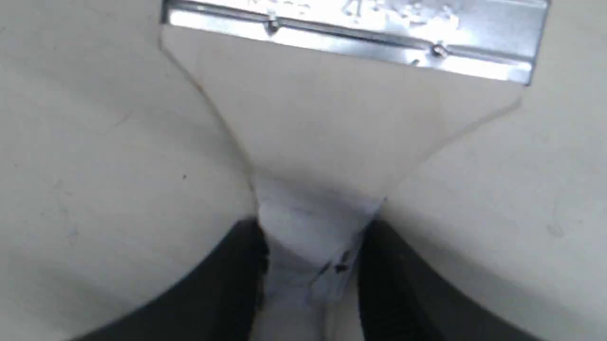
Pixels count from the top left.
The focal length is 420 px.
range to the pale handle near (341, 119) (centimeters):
10.5
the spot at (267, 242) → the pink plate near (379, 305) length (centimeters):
No pink plate in this image
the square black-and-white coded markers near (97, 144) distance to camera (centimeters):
Not in view
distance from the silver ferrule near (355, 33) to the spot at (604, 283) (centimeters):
9.2
